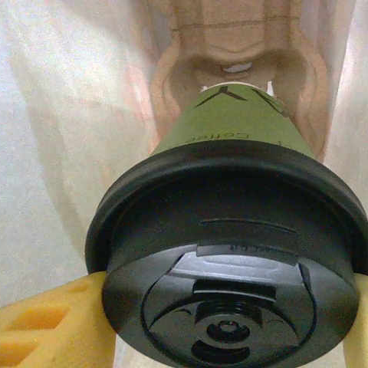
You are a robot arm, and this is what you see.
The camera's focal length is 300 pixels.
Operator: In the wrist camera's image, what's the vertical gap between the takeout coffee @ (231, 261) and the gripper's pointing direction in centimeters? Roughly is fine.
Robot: 3 centimeters up
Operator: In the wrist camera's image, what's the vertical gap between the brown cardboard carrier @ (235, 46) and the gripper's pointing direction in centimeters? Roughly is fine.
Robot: 7 centimeters up
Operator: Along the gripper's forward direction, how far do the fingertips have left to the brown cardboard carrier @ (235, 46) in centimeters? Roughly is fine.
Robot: approx. 12 centimeters
